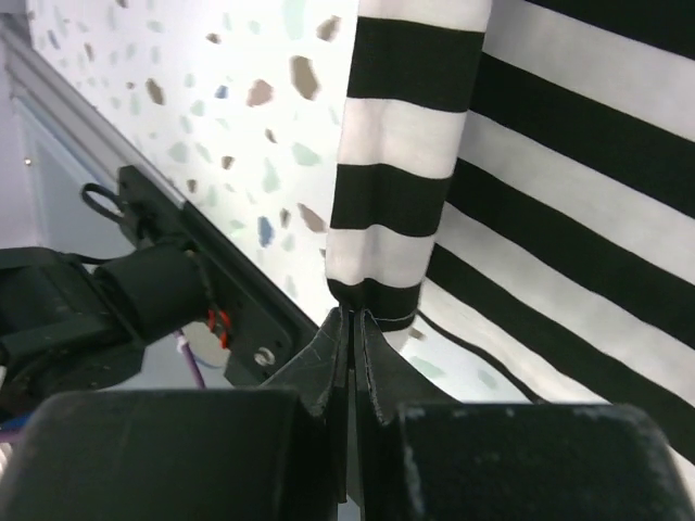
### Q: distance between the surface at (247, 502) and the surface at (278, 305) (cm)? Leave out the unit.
26.1

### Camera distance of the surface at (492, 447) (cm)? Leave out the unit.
3.1

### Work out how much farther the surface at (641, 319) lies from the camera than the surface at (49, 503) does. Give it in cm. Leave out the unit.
12.8

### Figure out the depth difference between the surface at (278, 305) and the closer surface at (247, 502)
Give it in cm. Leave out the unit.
25.7

